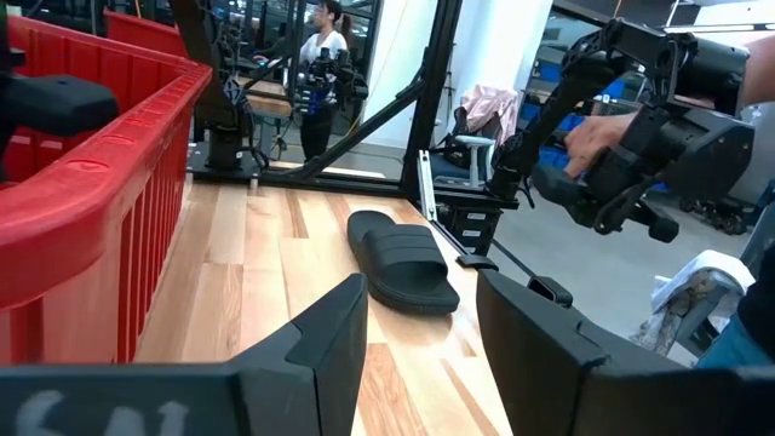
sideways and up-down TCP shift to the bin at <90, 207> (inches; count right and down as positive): [-3, -1]
